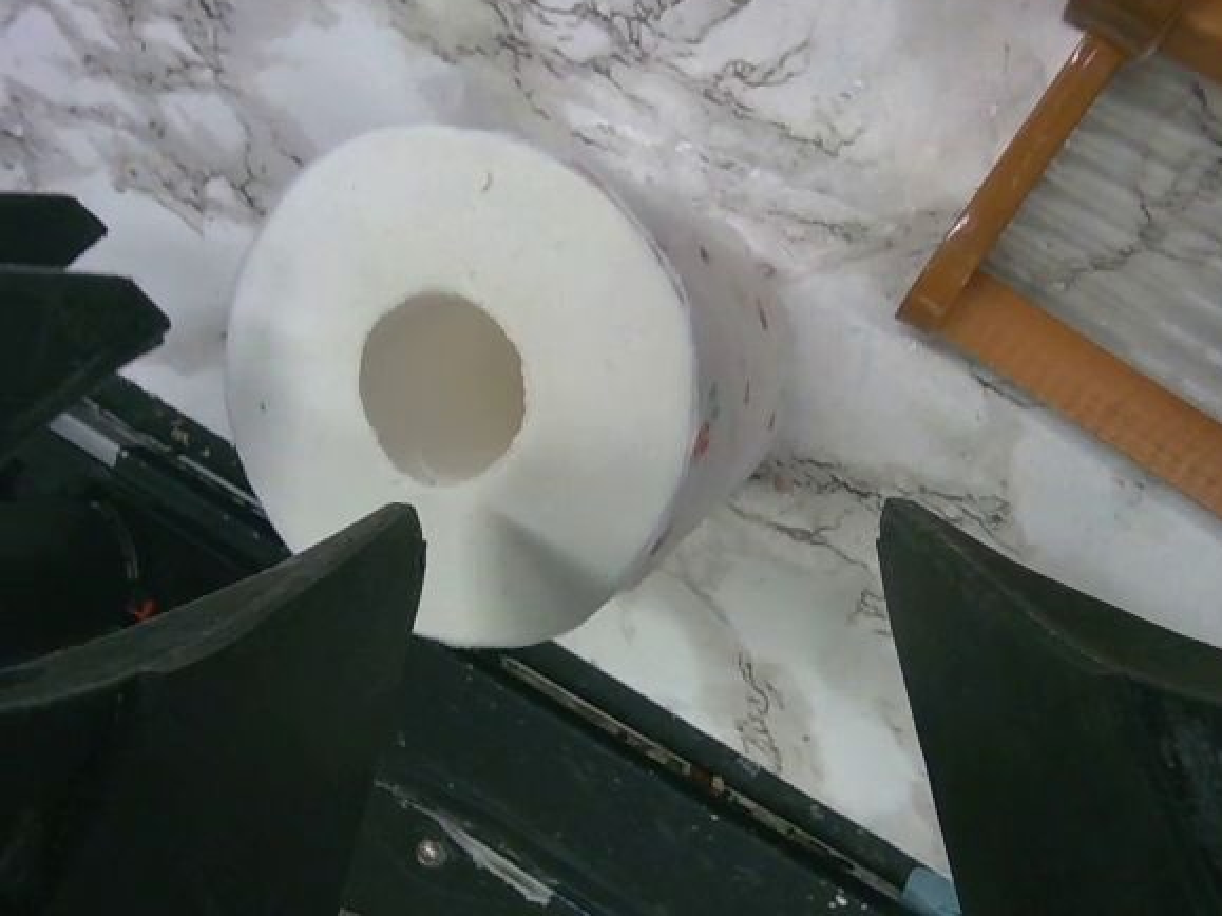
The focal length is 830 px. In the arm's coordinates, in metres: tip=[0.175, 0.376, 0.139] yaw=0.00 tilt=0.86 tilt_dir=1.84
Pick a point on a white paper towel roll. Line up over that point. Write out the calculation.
White paper towel roll: at (509, 347)
Where the gripper would land: (665, 513)
Offset right in the picture: about -0.034 m
Offset up in the picture: about 0.032 m
Picture right, in the arm's axes = (cos(yaw), sin(yaw)) = (cos(0.00), sin(0.00)) = (1.000, 0.000)
Picture up, in the arm's axes = (-sin(yaw), cos(yaw)) = (0.000, 1.000)
Move = offset right * picture right + offset up * picture up = -0.034 * (1.000, 0.000) + 0.032 * (0.000, 1.000) = (-0.034, 0.032) m
Target = tip + move = (0.175, 0.376) + (-0.034, 0.032) = (0.141, 0.408) m
Distance to move = sqrt((-0.034)^2 + 0.032^2) = 0.047 m
Lined up before moving (within 0.02 m)? 0.047 >= 0.02, so no
